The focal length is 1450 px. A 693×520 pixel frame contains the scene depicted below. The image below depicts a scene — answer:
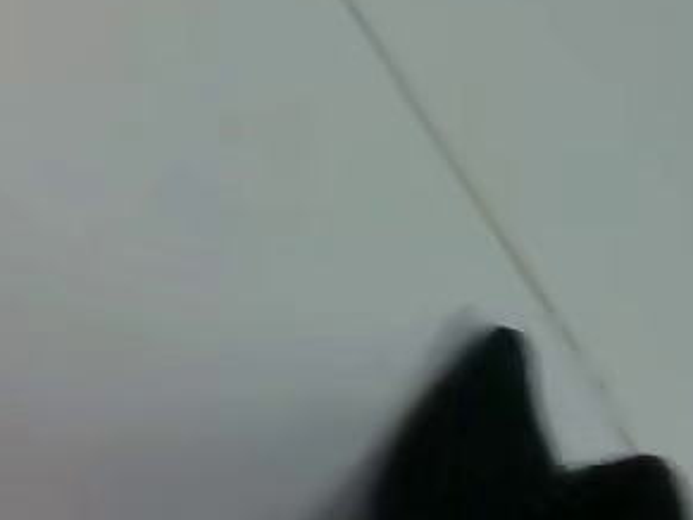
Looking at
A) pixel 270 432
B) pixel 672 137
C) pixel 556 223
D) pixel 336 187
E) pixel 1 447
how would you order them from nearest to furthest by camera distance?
1. pixel 1 447
2. pixel 270 432
3. pixel 336 187
4. pixel 556 223
5. pixel 672 137

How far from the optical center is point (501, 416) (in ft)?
1.083

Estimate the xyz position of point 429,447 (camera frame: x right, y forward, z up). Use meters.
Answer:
(0.018, 0.320, -0.041)

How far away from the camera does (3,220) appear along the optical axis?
0.802 feet

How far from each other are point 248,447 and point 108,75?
0.077m

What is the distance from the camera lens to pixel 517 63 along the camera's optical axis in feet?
1.492

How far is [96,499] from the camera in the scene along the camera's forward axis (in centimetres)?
24.0

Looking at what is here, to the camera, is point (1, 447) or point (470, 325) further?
point (470, 325)

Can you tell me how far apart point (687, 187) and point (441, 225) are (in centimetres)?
20.2

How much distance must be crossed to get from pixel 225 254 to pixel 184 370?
0.032 m

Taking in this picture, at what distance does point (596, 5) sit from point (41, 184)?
1.074ft

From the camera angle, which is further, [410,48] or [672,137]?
[672,137]

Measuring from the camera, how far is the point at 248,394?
283mm

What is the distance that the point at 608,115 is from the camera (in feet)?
1.661

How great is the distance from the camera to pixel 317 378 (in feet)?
0.998

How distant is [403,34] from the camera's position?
0.395 meters

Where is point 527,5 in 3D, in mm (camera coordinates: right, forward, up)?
(60, 479, 84)

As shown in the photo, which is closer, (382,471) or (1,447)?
(1,447)

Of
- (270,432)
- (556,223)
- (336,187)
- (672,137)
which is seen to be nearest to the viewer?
(270,432)

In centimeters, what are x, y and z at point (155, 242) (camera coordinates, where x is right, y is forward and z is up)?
(-3.6, 27.6, 0.3)

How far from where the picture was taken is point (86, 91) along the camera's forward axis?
0.275 m

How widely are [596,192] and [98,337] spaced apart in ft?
0.826

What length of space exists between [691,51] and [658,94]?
69mm
